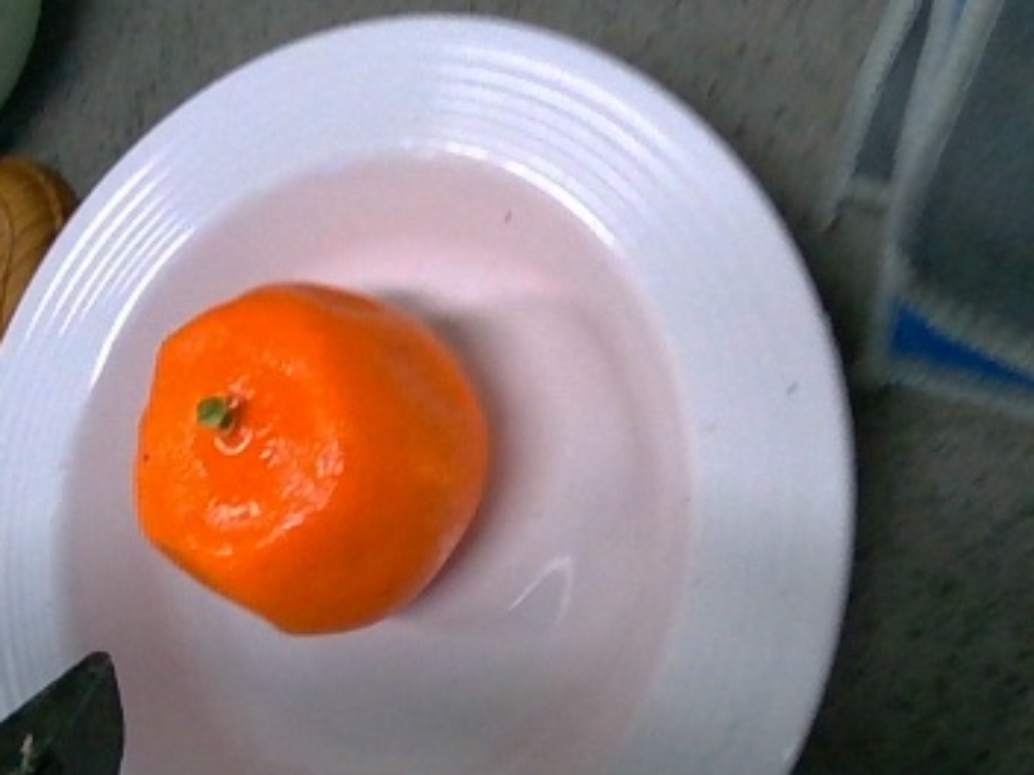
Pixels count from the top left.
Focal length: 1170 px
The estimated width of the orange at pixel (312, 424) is 7.2 cm.
